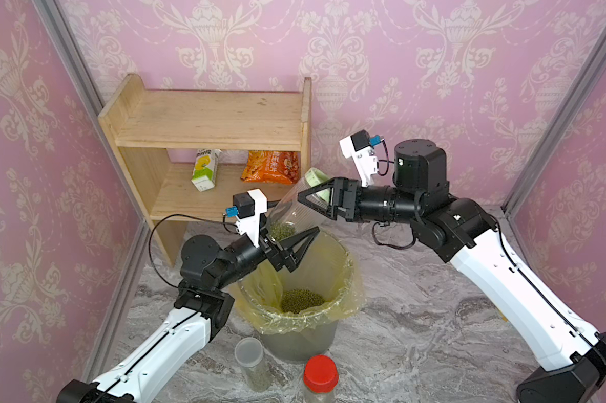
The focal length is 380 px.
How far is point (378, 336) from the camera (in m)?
0.950
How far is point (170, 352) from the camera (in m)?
0.514
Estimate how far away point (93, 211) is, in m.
0.989
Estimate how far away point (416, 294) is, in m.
1.029
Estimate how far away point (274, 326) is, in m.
0.681
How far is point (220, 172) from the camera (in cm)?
102.2
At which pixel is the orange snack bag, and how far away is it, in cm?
(259, 166), 97.2 cm
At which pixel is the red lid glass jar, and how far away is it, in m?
(321, 374), 0.761 m
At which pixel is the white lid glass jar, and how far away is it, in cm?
(249, 351), 74.4 cm
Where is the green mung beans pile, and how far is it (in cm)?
(292, 300), 97.3 cm
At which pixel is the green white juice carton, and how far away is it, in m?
(206, 161), 0.971 m
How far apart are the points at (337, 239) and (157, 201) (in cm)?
48.1
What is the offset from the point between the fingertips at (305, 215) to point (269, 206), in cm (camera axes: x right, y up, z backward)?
-6.4, 1.6, -0.5
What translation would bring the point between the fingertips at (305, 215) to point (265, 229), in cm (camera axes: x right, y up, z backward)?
-6.8, -2.8, 3.1
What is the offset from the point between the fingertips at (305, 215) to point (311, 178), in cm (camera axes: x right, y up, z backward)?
1.1, 5.5, 6.6
